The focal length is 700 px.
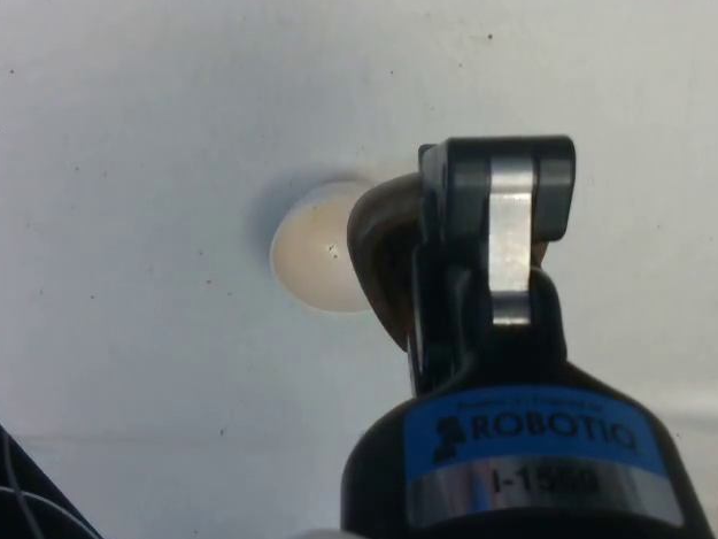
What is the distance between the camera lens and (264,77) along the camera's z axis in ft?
1.668

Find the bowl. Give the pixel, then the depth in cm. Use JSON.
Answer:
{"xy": [313, 259], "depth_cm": 59.7}

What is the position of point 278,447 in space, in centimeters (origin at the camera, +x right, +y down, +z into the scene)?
(-9.1, 20.1, 78.6)

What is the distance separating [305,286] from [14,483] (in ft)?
1.654

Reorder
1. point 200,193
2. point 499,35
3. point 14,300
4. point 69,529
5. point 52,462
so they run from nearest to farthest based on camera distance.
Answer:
point 499,35, point 200,193, point 14,300, point 52,462, point 69,529

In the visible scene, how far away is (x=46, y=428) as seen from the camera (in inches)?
29.76

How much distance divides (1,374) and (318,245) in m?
0.360

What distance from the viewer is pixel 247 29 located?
487 mm

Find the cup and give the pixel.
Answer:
[381, 254]

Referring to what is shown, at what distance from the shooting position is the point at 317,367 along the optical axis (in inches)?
27.69

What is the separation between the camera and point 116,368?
0.699m

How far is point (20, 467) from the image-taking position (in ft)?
2.678

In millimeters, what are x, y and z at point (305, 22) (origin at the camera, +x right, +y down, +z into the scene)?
(-37, -169, 484)

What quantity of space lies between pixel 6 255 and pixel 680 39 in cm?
55.9

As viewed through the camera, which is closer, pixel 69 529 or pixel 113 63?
pixel 113 63

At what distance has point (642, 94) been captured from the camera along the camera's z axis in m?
0.523

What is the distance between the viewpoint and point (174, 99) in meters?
0.518

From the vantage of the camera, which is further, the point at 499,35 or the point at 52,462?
the point at 52,462

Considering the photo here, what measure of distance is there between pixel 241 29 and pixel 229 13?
0.013 meters
